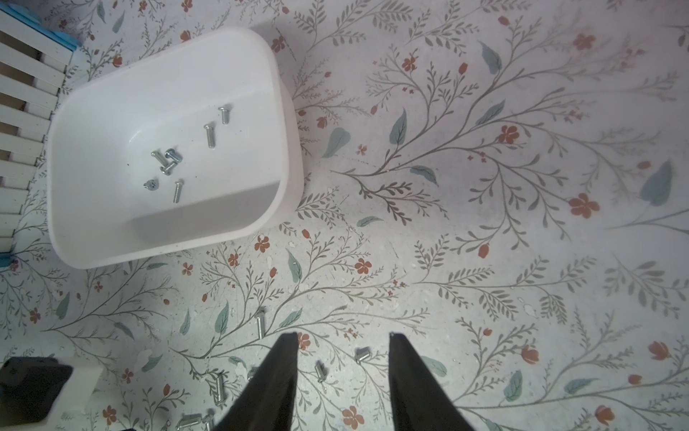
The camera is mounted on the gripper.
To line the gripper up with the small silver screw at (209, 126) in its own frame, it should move 15 cm to the left and 5 cm up.
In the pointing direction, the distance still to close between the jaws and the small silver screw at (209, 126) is 21 cm.
